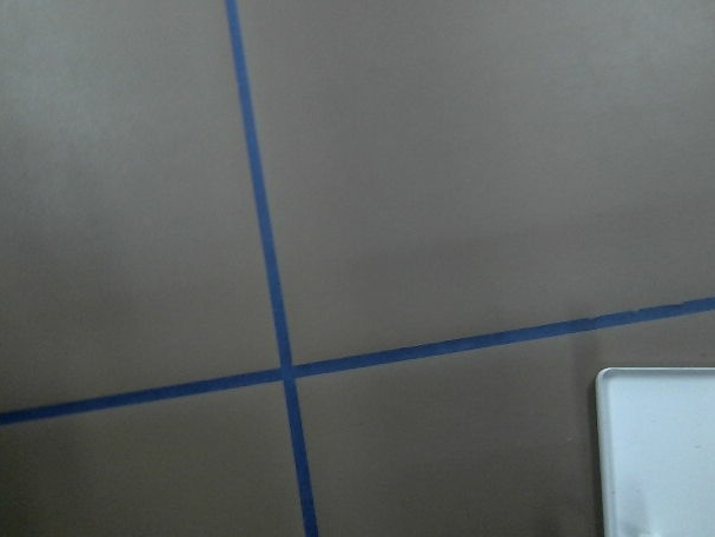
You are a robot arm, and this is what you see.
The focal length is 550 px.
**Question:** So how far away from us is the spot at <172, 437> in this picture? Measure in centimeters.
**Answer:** 42.1 cm.

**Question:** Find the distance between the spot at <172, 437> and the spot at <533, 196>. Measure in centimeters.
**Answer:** 33.7 cm.

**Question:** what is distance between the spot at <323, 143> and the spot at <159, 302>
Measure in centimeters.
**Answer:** 18.4 cm.

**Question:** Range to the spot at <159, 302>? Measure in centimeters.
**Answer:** 43.8 cm.

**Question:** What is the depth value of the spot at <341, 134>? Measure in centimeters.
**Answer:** 44.9 cm.

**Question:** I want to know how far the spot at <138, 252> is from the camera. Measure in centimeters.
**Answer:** 44.5 cm.

